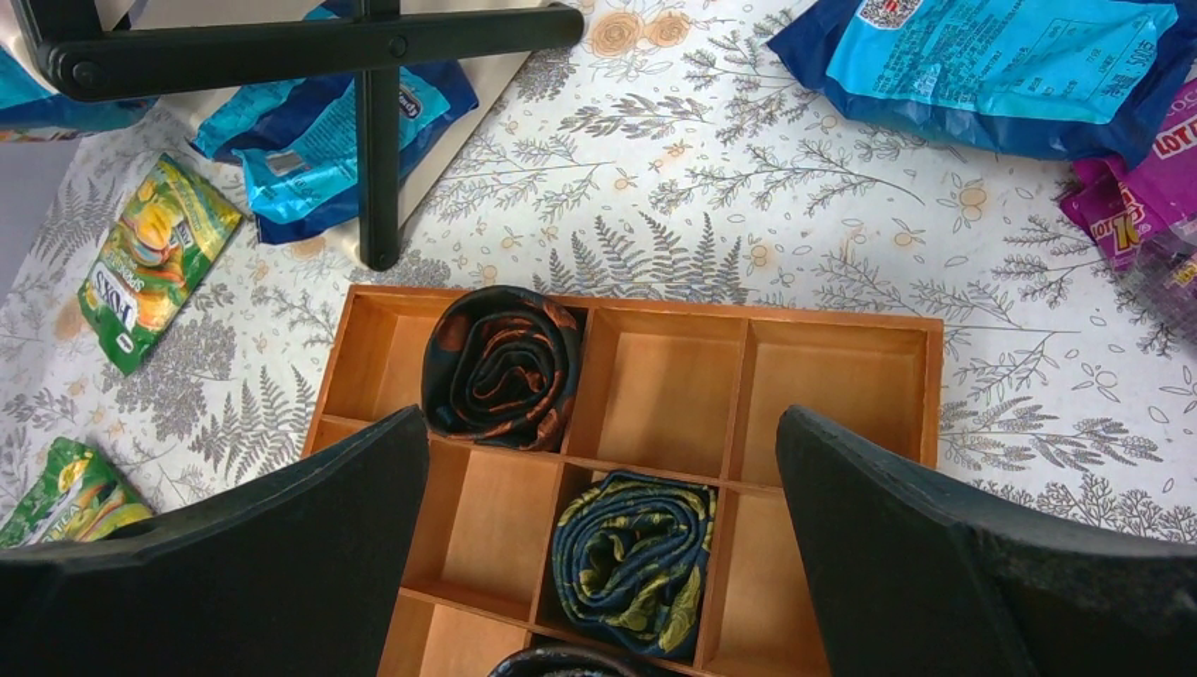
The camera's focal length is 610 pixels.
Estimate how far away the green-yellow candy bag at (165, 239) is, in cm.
52.7
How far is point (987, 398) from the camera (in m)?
0.302
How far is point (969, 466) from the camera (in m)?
0.296
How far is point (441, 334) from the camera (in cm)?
34.1
